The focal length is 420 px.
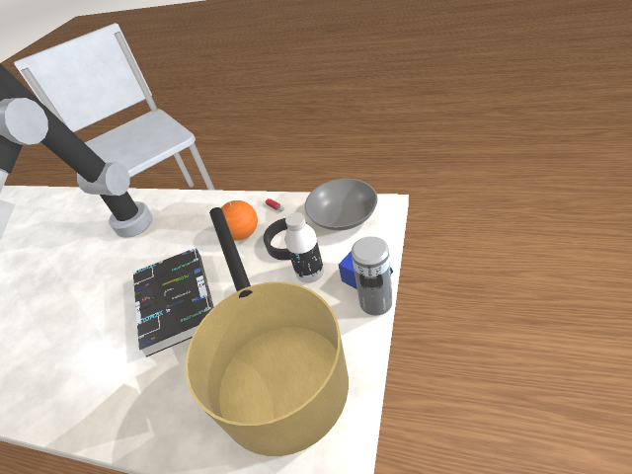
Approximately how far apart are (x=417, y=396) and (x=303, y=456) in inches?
33.76

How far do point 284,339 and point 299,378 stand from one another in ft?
0.237

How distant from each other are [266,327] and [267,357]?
4.9 cm

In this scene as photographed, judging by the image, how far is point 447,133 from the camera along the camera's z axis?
2.232 metres

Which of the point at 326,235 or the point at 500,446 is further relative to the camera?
the point at 500,446

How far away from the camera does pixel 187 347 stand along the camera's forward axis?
2.234 ft

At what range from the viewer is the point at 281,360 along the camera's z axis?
62.9 cm

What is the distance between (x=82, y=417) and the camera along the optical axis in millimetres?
626

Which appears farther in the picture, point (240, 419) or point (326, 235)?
point (326, 235)

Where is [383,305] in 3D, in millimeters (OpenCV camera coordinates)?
(104, 106, 640)

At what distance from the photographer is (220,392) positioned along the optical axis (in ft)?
2.004

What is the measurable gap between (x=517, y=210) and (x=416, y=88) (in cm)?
122.0

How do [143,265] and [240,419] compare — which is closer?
[240,419]

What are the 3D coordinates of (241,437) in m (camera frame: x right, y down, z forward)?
(-0.090, 0.242, 0.500)

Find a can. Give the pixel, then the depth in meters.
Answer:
[372,275], 0.584 meters

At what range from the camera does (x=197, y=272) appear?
2.499 feet

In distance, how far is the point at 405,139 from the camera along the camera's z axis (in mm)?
2261

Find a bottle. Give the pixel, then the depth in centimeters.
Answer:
(303, 249), 66.9 centimeters

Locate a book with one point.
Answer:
(171, 301)

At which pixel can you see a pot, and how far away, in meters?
[268, 361], 0.632 meters

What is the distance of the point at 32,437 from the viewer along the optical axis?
61.6cm
